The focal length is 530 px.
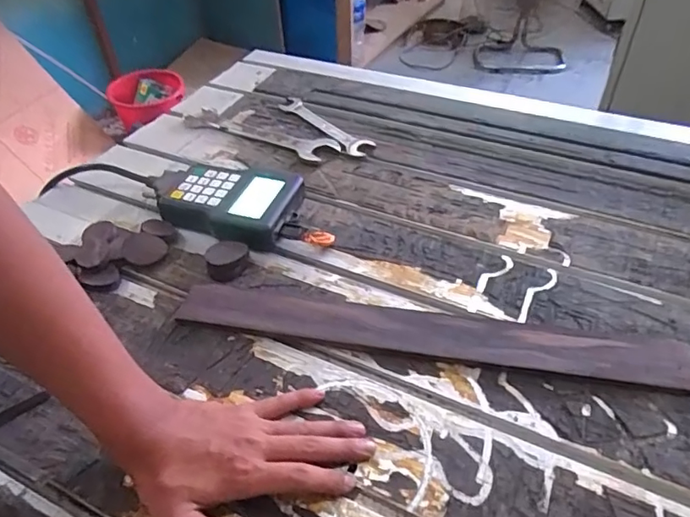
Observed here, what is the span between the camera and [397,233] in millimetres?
597

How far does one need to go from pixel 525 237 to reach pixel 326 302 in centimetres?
23.8

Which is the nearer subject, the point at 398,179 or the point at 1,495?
the point at 1,495

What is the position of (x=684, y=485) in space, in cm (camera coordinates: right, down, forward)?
(24.7, 16.5, 38.7)

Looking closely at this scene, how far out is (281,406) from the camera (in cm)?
43.1

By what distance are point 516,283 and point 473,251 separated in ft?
0.199

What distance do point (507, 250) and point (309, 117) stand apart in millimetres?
376

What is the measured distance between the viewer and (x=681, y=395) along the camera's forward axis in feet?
1.410

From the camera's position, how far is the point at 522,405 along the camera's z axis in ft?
1.431

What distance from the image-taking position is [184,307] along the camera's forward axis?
0.512 m

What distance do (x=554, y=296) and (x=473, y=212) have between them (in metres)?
0.147

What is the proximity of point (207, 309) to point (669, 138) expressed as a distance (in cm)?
64.9

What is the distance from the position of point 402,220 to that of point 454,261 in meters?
0.087

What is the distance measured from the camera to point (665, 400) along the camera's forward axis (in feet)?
1.408

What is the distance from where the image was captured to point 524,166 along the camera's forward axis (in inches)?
26.86

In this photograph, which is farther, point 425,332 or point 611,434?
point 425,332

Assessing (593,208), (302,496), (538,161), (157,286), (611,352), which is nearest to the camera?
(302,496)

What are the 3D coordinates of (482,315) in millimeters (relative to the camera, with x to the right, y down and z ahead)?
(130, 54, 503)

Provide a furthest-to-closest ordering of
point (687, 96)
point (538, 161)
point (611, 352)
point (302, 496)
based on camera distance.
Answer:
point (687, 96) → point (538, 161) → point (611, 352) → point (302, 496)

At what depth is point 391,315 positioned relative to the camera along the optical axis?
0.497 meters

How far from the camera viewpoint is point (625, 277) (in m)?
0.536

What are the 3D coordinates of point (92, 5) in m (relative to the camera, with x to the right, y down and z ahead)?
(-0.946, -0.949, 1.988)

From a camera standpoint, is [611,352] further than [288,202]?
No
